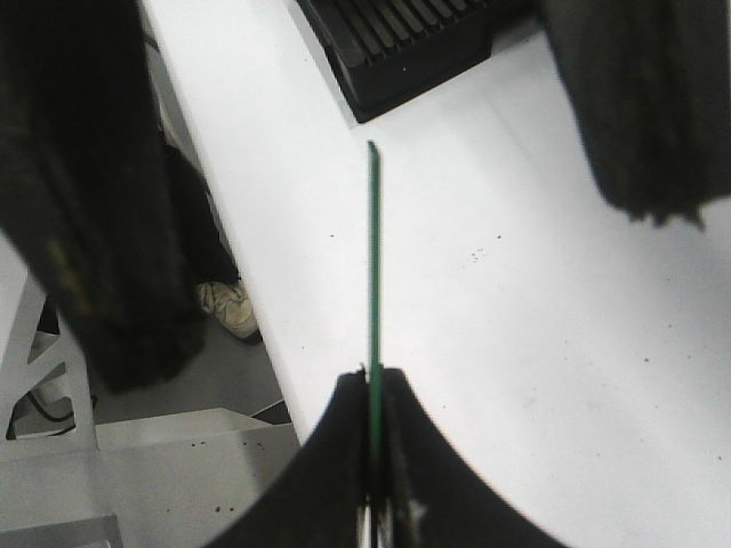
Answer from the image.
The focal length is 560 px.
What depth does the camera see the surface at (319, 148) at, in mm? 360 mm
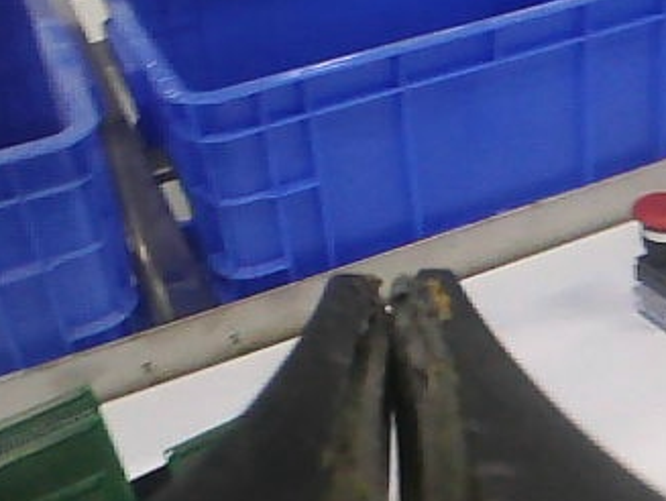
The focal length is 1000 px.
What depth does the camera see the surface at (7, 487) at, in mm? 460 mm
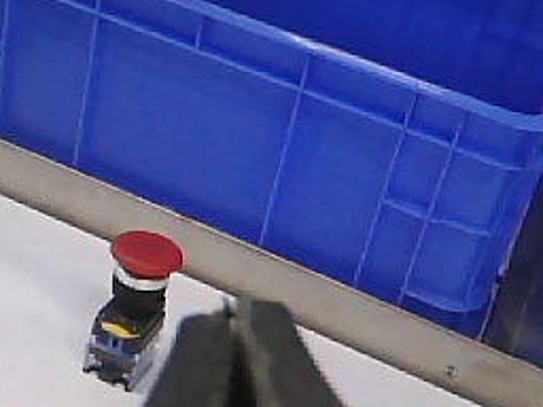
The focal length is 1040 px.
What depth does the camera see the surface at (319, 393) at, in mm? 95 mm
